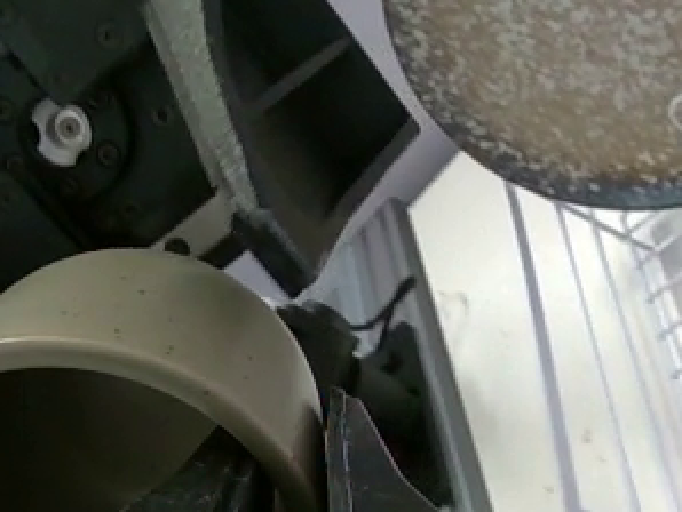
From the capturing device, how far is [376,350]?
796 mm

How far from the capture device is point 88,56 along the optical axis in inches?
7.66

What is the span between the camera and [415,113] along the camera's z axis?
0.880 metres

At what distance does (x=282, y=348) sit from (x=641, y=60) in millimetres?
420

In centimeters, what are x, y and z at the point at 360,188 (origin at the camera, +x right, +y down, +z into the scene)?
(0.4, -1.2, 16.6)

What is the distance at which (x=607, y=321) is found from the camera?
580 mm

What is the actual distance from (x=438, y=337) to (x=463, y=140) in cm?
24.0

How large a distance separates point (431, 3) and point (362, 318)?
1.325 feet

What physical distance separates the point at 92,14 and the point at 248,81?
0.166 feet

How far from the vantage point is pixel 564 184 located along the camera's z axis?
541 mm

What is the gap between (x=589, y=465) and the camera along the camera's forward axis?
0.532 metres

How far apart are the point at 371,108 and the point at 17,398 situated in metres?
0.088

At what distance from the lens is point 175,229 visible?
0.209 metres

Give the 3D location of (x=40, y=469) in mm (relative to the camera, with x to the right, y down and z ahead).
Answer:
(-53, 38, 156)

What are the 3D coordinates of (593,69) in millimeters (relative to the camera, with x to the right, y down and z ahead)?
(141, -104, 510)

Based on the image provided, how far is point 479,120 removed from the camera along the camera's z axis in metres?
0.535

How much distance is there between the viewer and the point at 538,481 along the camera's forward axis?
1.842ft

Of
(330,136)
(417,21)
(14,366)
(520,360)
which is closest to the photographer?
(14,366)

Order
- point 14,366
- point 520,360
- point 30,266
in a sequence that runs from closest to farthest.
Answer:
point 14,366
point 30,266
point 520,360

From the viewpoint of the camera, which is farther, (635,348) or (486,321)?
(486,321)

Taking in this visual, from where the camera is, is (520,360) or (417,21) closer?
(417,21)

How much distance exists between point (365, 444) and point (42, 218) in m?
0.117

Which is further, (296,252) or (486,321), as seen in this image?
(486,321)
